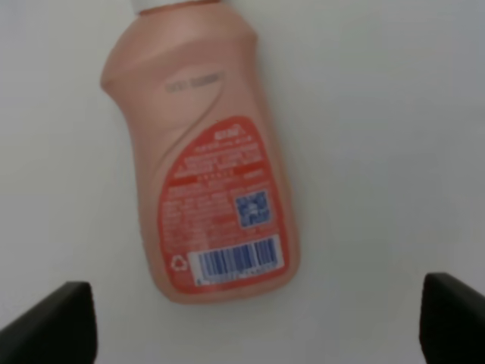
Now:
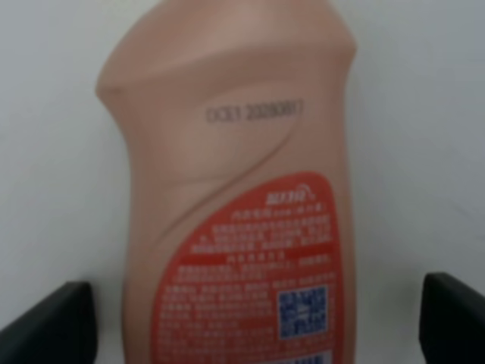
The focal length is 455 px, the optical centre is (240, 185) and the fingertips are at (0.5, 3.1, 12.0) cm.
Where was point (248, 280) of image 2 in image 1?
[213, 191]
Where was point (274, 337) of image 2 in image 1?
[237, 227]
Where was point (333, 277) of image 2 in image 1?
[268, 183]
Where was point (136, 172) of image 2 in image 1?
[132, 132]
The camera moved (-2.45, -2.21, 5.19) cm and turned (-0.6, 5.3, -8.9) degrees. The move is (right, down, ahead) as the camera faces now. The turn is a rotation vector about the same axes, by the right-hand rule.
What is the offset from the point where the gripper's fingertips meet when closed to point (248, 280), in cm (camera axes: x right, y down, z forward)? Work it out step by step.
In image 1: (213, 191)
Lens distortion: small
Without the rotation = (213, 191) rotated by (0.6, -5.3, 8.9) degrees = (170, 179)
Disparity in y = 179 - 280 = -101 px
Pixels from centre = 179 - 185 = -6 px
Depth = (focal length · move down - pixels from centre · move ahead) / disparity = (455 · (-2.21) - (-6) · 5.19) / (-101) = (-1005.55 - (-31.14)) / (-101) = -974.41 / (-101) = 9.6 cm
Right of the camera = (x - centre x) · depth / focal length = (248 - 240) · 9.6 / 455 = 0.2 cm
Down from the camera = (y - centre y) · depth / focal length = (280 - 185) · 9.6 / 455 = 2.0 cm
From the fingertips = (right, down, depth) - fingertips = (0.2, 2.0, 9.6) - (0.5, 3.1, 12.0) = (-0.3, -1.1, -2.4) cm
Between the fingers? no
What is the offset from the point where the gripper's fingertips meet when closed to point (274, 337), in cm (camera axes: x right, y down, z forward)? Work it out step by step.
In image 1: (237, 227)
Lens distortion: small
Without the rotation = (237, 227) rotated by (0.6, -5.3, 8.9) degrees = (189, 218)
Disparity in y = 218 - 337 = -119 px
Pixels from centre = 218 - 185 = 33 px
Depth = (focal length · move down - pixels from centre · move ahead) / disparity = (455 · (-2.21) - 33 · 5.19) / (-119) = (-1005.55 - 171.27) / (-119) = -1176.82 / (-119) = 9.9 cm
Right of the camera = (x - centre x) · depth / focal length = (274 - 240) · 9.9 / 455 = 0.7 cm
Down from the camera = (y - centre y) · depth / focal length = (337 - 185) · 9.9 / 455 = 3.3 cm
From the fingertips = (right, down, depth) - fingertips = (0.7, 3.3, 9.9) - (0.5, 3.1, 12.0) = (0.2, 0.2, -2.1) cm
Between the fingers? yes
